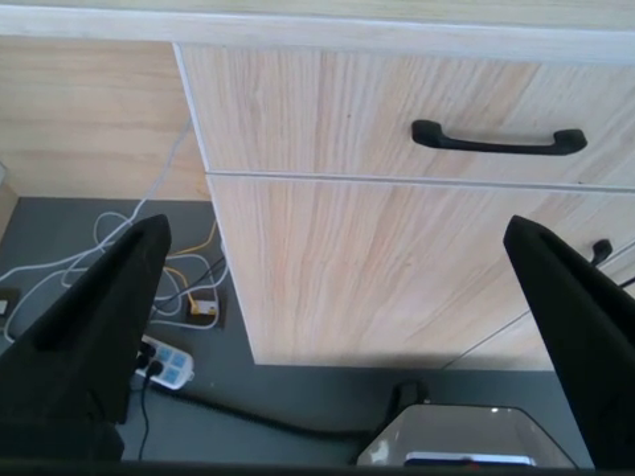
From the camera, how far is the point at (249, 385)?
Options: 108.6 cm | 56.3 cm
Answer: 108.6 cm
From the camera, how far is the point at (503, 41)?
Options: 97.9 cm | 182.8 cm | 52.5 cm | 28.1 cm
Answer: 28.1 cm
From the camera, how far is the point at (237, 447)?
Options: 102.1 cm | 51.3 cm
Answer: 102.1 cm
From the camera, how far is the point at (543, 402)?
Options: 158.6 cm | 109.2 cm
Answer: 109.2 cm
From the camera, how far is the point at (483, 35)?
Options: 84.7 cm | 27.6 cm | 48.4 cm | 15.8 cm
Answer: 27.6 cm
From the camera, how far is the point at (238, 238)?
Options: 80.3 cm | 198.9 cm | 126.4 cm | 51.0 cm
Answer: 51.0 cm
